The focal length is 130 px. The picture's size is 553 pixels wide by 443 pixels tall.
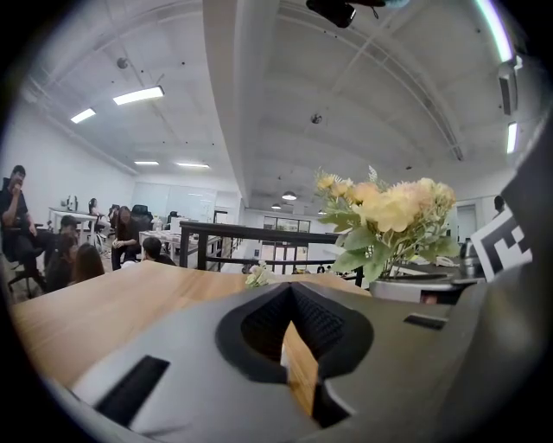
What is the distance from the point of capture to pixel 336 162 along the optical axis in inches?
168.67

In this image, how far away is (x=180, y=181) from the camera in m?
4.26

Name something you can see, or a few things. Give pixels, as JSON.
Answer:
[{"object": "bouquet", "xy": [385, 212]}]

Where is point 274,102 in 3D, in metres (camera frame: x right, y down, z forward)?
(-0.206, -2.454, 2.206)

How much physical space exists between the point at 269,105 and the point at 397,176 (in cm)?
550.7

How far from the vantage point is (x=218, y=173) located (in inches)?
183.58

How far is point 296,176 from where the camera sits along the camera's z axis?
5.60 metres

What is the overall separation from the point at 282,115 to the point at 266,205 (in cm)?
372.5

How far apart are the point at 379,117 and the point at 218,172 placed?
17.713 ft

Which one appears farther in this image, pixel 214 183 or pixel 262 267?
pixel 214 183

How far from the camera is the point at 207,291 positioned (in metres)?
0.44

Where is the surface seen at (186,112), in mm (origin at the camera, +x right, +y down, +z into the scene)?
(-2443, -2677, 2248)

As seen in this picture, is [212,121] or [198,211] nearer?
[212,121]

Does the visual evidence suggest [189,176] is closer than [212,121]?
No

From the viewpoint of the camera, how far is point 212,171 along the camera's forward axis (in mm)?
4588

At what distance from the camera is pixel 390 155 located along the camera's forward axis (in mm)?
3234

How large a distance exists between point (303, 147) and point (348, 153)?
4.802 feet

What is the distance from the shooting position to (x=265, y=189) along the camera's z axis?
571.0 cm
